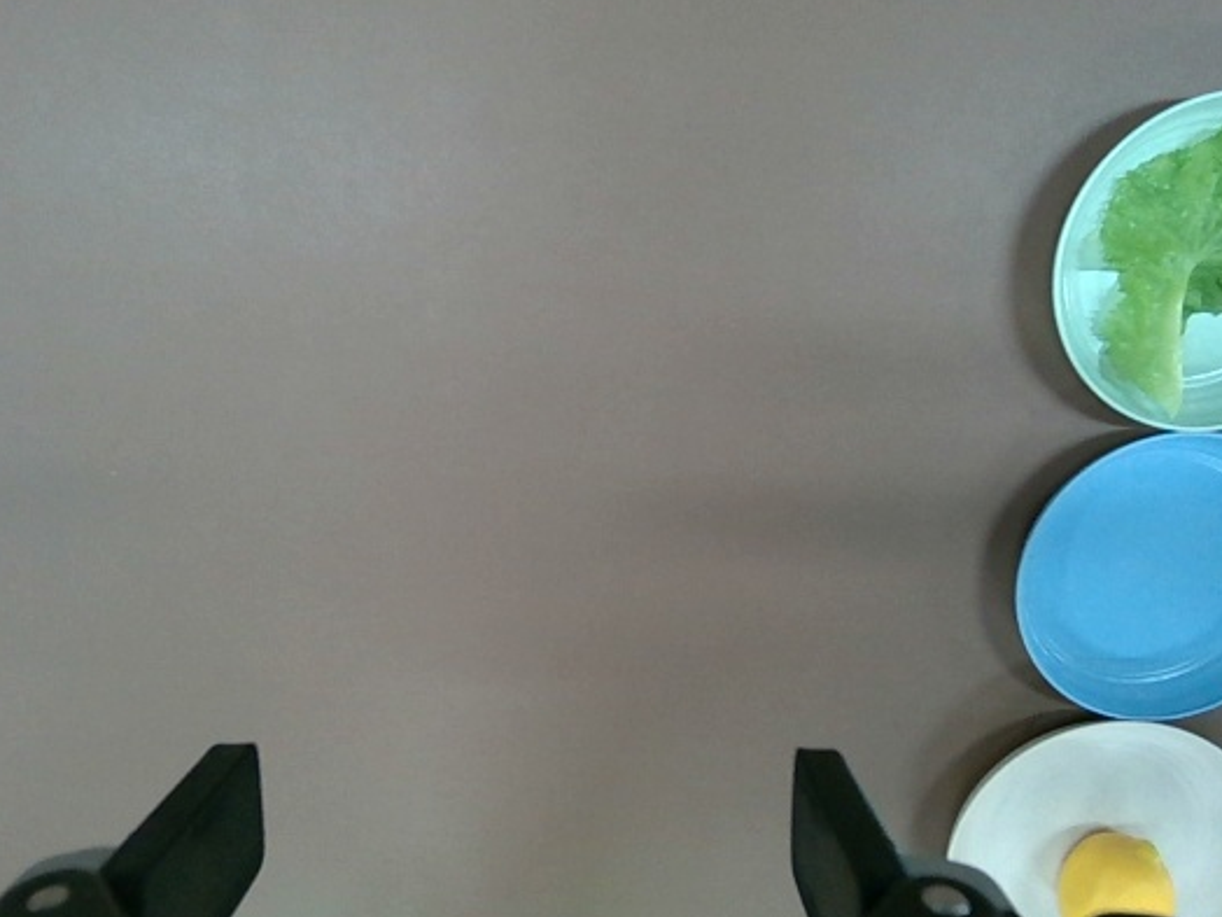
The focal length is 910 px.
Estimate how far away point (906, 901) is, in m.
0.107
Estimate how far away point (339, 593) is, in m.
0.604
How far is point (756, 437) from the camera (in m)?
0.579
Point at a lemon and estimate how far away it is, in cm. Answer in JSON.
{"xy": [1113, 880], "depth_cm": 59.7}
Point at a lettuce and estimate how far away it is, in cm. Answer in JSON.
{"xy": [1204, 239], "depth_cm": 52.7}
